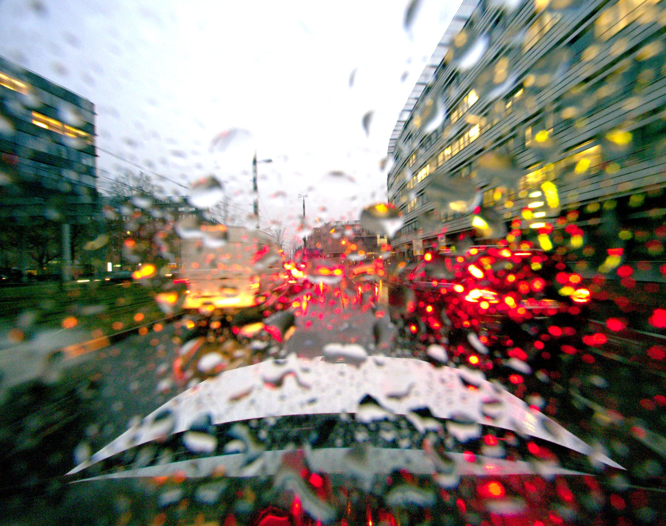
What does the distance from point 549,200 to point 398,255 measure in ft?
62.1

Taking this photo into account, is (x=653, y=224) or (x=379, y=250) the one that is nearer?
(x=653, y=224)

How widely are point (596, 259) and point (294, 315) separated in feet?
58.7

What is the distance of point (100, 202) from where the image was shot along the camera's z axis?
19.7m

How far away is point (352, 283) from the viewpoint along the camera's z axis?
71.4 feet

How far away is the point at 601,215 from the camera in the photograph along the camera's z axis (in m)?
12.1

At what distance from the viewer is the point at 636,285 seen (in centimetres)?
1134

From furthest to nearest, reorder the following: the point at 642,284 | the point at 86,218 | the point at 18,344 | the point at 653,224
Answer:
the point at 86,218, the point at 653,224, the point at 642,284, the point at 18,344

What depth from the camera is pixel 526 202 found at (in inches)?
535

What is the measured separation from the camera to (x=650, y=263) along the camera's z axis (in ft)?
39.4

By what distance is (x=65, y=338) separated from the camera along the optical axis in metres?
2.30

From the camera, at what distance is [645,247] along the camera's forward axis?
12447 mm

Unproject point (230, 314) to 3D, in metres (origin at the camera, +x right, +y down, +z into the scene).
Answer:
(-2.62, 1.27, 6.09)

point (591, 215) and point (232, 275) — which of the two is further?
point (591, 215)

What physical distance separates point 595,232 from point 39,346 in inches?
731

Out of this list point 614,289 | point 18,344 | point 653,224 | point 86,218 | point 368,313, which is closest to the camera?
point 18,344

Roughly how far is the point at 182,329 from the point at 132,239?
56375 millimetres

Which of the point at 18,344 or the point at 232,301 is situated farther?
the point at 232,301

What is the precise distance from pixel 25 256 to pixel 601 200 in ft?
214

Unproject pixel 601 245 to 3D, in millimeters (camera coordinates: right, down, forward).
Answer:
(12943, -793, 12201)

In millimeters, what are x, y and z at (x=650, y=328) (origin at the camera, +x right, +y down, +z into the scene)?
(6758, 1438, 5386)

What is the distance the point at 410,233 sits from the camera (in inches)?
1233

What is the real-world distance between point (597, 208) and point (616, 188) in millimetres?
1566
